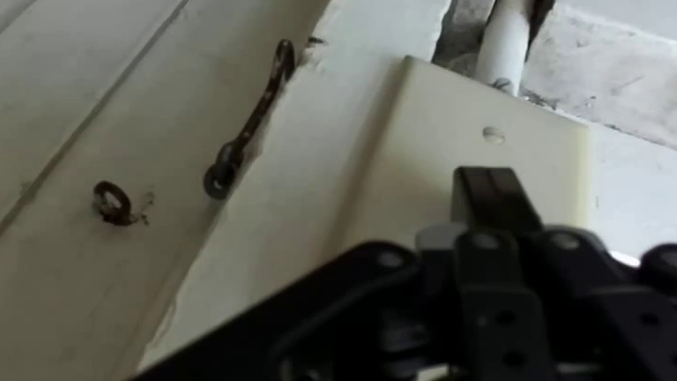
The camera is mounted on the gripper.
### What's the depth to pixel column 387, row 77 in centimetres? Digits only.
23.0

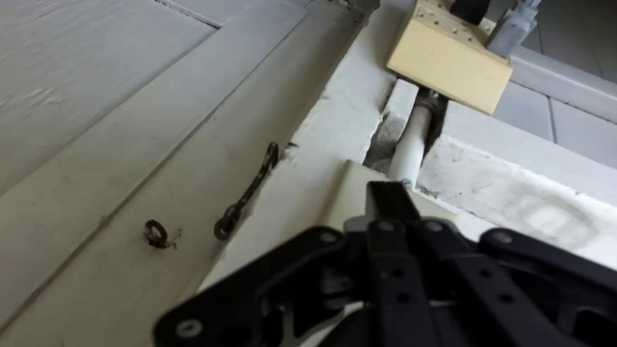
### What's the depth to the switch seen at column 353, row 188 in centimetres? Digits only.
21.1

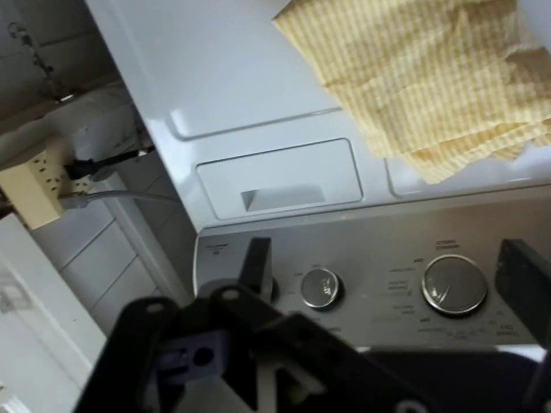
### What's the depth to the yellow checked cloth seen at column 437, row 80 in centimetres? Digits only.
37.6

